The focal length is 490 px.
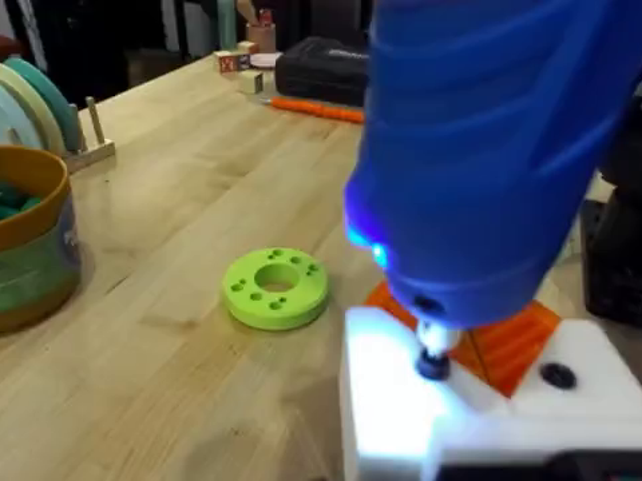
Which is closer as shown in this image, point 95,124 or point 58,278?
point 58,278

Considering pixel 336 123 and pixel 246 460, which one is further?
pixel 336 123

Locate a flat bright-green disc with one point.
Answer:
(277, 286)

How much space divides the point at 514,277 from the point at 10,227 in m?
0.33

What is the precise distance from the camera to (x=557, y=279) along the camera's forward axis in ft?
1.49

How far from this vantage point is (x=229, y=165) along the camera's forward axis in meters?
0.61

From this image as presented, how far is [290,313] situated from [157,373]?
0.344 ft

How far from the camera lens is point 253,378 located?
0.35 metres

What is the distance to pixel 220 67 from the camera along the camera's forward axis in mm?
911

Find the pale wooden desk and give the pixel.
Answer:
(170, 336)

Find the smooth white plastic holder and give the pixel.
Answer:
[430,414]

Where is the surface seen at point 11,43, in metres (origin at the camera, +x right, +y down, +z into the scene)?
(-0.871, -0.555, 1.383)

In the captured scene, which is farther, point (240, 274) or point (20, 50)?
point (20, 50)

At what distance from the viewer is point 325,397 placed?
1.103ft

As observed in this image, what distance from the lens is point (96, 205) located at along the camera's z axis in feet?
1.72

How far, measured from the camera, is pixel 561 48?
0.273ft

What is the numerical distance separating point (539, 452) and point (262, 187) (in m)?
0.49

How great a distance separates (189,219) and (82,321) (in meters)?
0.16

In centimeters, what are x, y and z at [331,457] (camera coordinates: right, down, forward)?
(0.6, 13.5, 30.0)

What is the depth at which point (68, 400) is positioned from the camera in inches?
12.79
